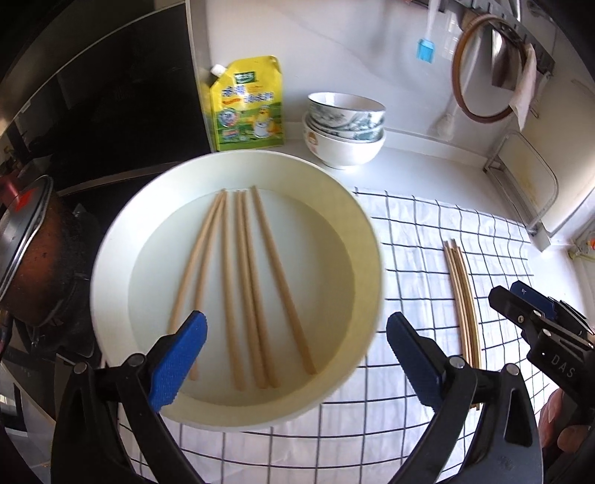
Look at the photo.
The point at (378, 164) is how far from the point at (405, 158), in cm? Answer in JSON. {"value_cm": 8.1}
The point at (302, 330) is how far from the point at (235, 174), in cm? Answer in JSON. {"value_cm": 20.6}
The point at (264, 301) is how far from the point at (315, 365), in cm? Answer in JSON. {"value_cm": 7.9}
